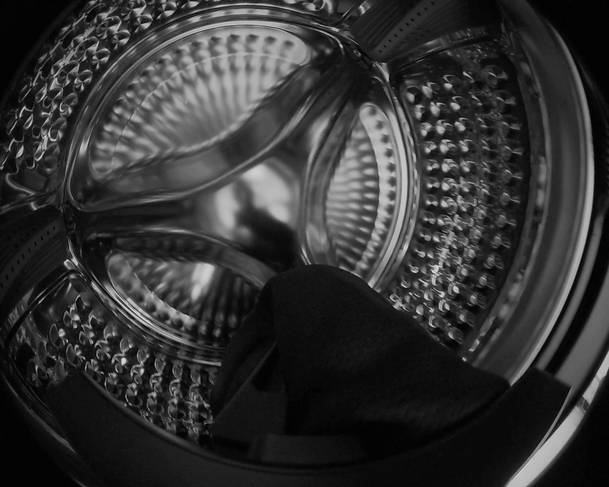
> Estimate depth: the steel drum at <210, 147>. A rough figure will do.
~116 mm
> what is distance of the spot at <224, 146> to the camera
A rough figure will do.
~120 mm
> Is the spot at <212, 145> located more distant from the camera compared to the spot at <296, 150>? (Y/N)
N
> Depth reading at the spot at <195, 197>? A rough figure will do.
~126 mm
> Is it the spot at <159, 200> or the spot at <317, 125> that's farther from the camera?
the spot at <317, 125>
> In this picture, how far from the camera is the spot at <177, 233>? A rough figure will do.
~134 mm
